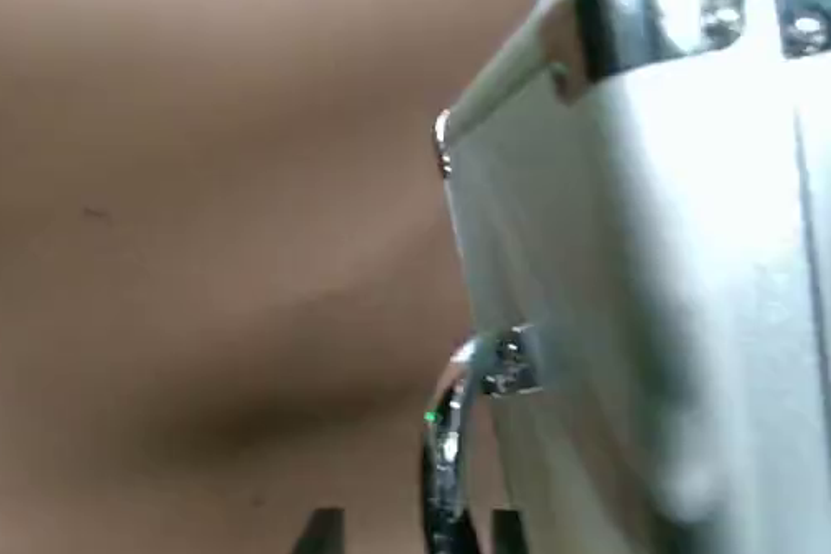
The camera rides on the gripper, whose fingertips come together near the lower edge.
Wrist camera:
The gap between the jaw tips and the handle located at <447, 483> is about 20 millimeters.
